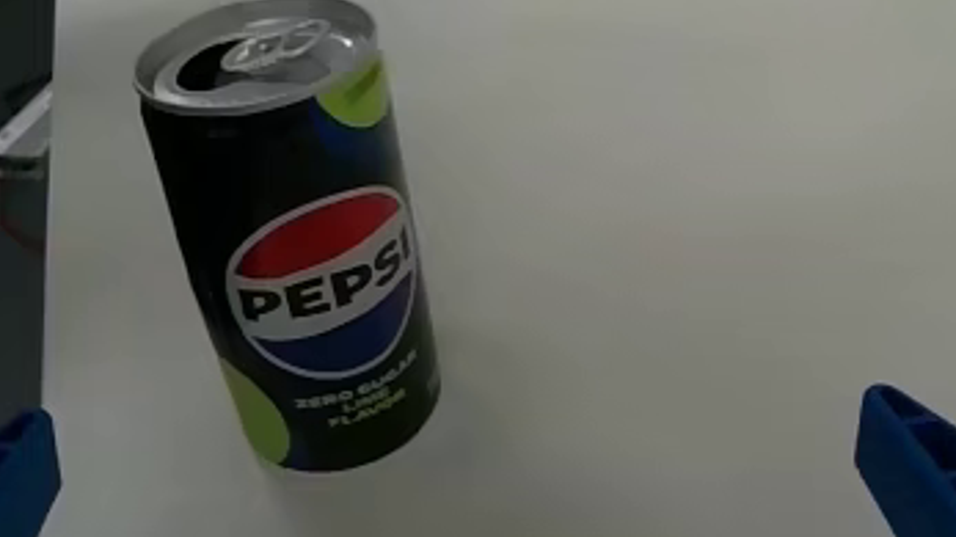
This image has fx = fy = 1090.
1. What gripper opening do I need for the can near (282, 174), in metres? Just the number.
0.049
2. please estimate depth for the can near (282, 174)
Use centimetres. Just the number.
21.4
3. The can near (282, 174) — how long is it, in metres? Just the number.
0.109
